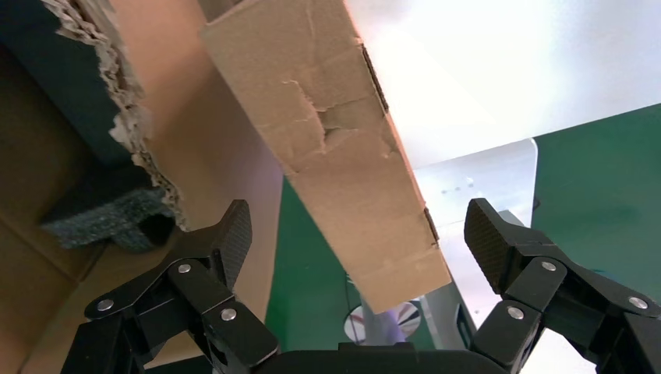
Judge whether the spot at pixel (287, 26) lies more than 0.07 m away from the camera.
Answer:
Yes
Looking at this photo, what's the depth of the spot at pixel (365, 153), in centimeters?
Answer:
15.0 cm
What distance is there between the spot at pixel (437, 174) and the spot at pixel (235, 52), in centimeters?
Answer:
94.7 cm
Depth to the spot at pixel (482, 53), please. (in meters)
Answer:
0.372 m
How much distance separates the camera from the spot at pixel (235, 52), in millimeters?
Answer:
122 mm
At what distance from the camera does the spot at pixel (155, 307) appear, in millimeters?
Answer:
97 mm
